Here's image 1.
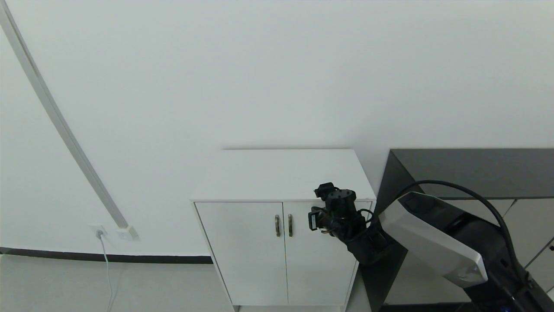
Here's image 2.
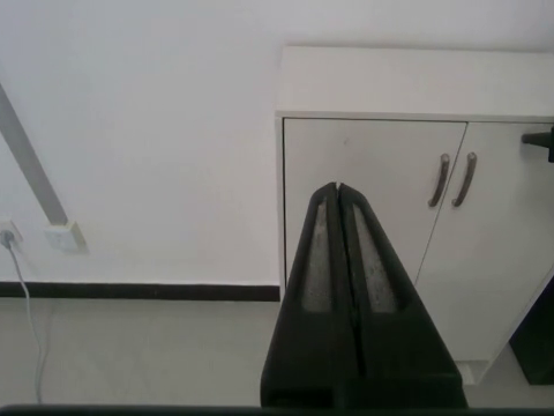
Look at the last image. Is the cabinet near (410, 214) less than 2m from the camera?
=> yes
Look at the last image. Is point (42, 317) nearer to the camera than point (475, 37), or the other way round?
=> point (475, 37)
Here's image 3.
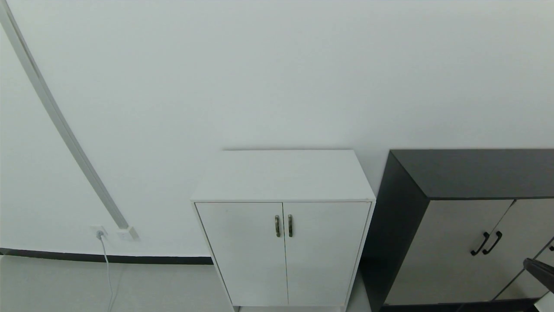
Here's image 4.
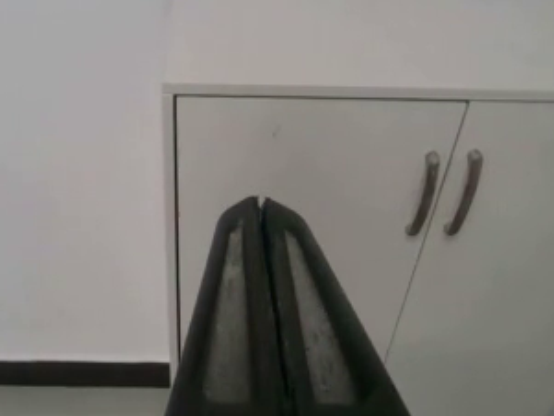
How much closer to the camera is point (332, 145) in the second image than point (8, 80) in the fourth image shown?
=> 0.258m
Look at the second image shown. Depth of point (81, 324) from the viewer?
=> 1.196m
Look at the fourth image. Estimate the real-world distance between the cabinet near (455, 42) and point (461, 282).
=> 0.255m
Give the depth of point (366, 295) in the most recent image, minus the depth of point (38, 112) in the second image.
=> -0.174m
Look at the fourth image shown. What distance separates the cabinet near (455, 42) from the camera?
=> 0.633m
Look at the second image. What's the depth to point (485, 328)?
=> 0.830m
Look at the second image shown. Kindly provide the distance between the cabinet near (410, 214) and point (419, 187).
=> 0.056m
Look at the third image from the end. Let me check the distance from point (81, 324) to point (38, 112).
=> 0.655m
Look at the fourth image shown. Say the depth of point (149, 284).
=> 1.036m
